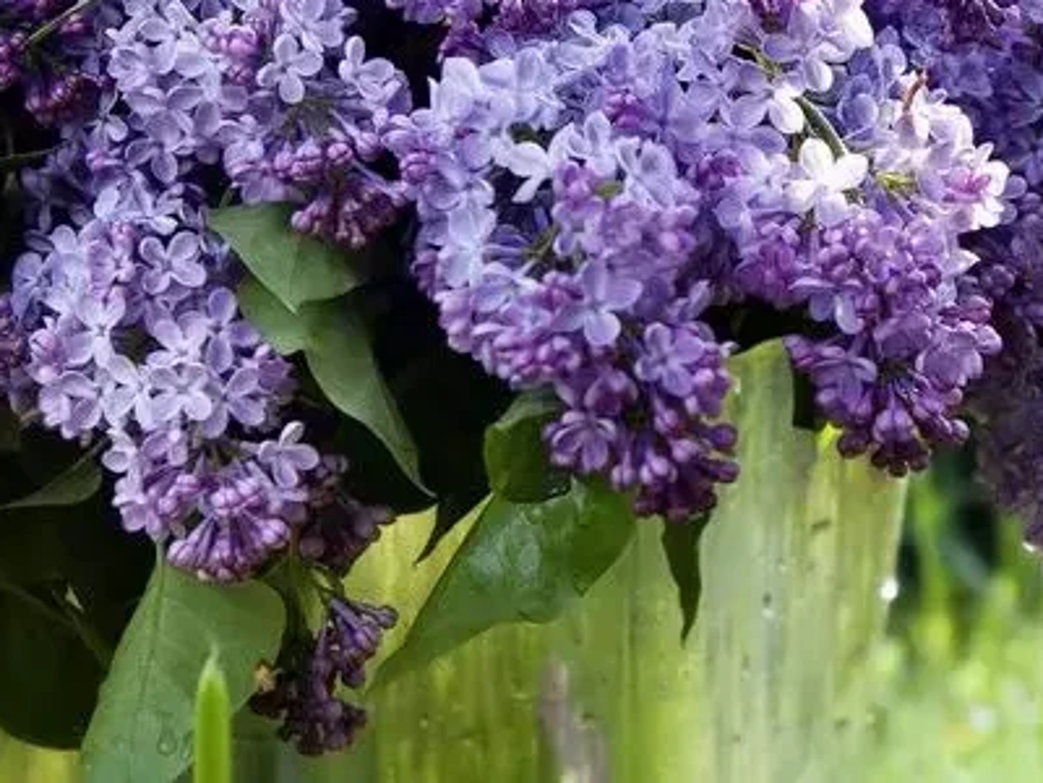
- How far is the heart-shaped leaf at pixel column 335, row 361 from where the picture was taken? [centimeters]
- 86.9 cm
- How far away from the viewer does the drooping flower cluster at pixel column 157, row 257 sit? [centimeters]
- 86.7 cm
